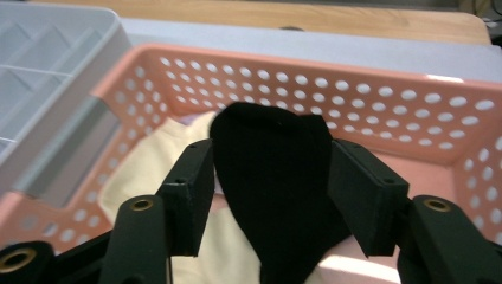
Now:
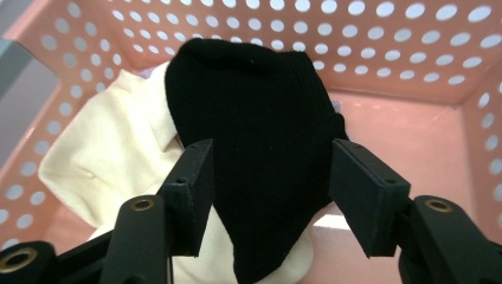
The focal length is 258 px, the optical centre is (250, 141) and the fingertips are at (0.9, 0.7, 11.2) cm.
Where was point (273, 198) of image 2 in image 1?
[293, 239]
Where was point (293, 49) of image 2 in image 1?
[311, 111]
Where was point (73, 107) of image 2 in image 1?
[128, 146]
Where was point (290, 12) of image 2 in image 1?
[311, 86]
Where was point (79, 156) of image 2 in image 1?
[129, 188]
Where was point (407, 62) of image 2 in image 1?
[404, 128]
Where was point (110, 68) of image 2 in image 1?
[157, 114]
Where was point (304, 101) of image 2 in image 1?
[319, 156]
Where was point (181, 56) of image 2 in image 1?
[225, 116]
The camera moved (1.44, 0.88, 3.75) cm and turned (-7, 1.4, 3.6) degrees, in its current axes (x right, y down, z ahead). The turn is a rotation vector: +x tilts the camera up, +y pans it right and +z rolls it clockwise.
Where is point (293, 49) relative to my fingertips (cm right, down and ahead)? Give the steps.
Match in image 1: (311, 111)
Lens distortion: small
Corrected for the turn = (311, 111) rotated by (7, -1.4, -3.6) degrees = (303, 75)
Shift in y = 75 - 49 = 26 px
Pixels from centre = 75 - 141 = -66 px
Depth = (focal length × move down - pixels from centre × move ahead) / shift = (258 × 0.88 - (-66) × 3.75) / 26 = (227.04 - (-247.5)) / 26 = 474.54 / 26 = 18.3 cm
Right of the camera = (x - centre x) × depth / focal length = (293 - 250) × 18.3 / 258 = 3.0 cm
Down from the camera = (y - centre y) × depth / focal length = (49 - 141) × 18.3 / 258 = -6.5 cm
From the fingertips = (right, down, depth) - fingertips = (3.0, -6.5, 18.3) - (0.9, 0.7, 11.2) = (2.1, -7.2, 7.1) cm
Between the fingers? no
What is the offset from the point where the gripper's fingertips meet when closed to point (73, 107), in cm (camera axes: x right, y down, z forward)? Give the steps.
Match in image 1: (128, 146)
Lens distortion: small
Corrected for the turn = (128, 146) rotated by (7, -1.4, -3.6) degrees = (119, 122)
Shift in x = 119 - 73 = 46 px
Pixels from centre = 119 - 250 = -131 px
Depth = (focal length × move right - pixels from centre × move ahead) / shift = (258 × 1.44 - (-131) × 3.75) / 46 = (371.52 - (-491.25)) / 46 = 862.77 / 46 = 18.8 cm
Right of the camera ≈ -13.0 cm
Down from the camera ≈ -2.6 cm
From the fingertips = (right, down, depth) - fingertips = (-13.0, -2.6, 18.8) - (0.9, 0.7, 11.2) = (-13.9, -3.3, 7.6) cm
Between the fingers? no
